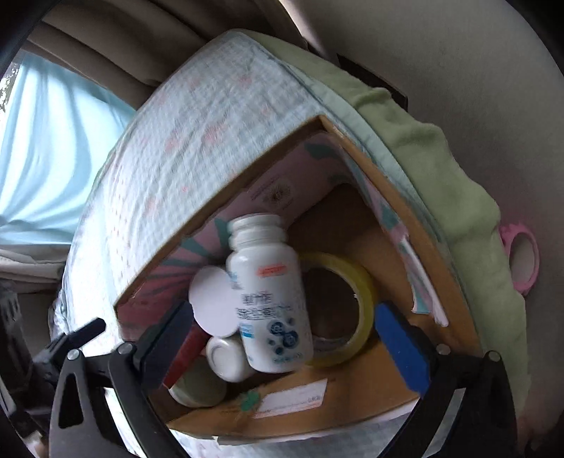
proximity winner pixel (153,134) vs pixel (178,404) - pixel (178,404)
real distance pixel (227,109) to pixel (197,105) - 9.3 centimetres
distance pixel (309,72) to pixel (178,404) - 47.8 centimetres
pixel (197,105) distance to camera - 31.8 centimetres
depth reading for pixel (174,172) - 31.6 centimetres
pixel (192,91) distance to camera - 33.4 centimetres
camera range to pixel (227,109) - 28.1 centimetres
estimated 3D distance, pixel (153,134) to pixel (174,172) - 17.4 centimetres
